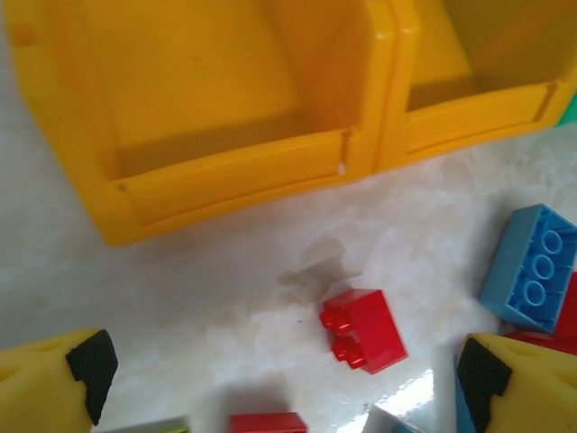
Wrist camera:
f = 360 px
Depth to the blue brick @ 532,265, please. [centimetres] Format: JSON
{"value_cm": 18.8}
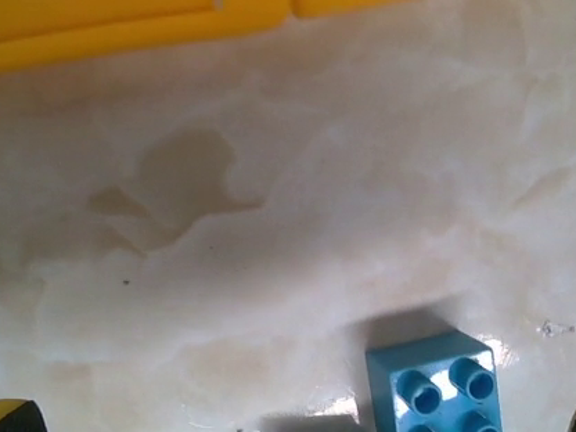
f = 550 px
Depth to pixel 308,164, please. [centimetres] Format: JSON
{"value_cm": 15.6}
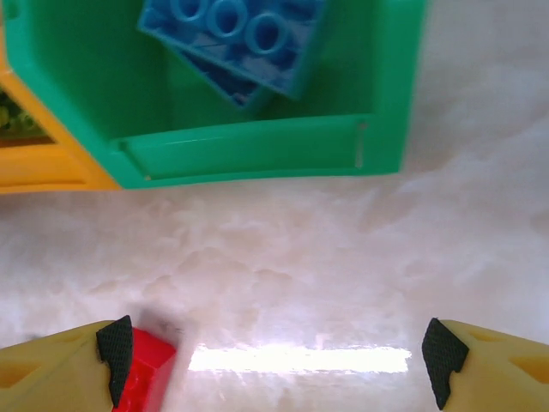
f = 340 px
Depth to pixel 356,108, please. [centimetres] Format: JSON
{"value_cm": 15.2}
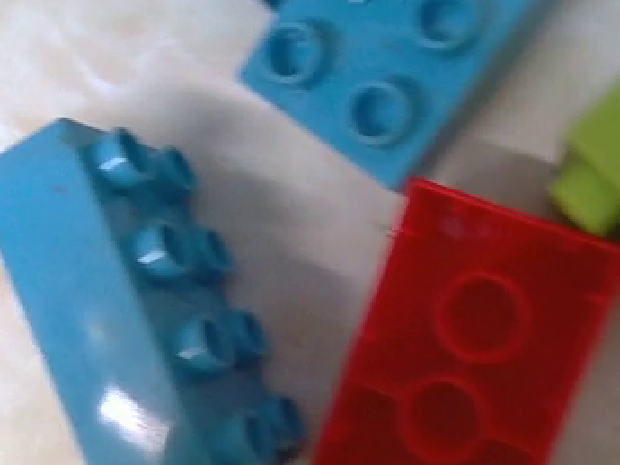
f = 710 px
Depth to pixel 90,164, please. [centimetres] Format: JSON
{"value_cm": 11.0}
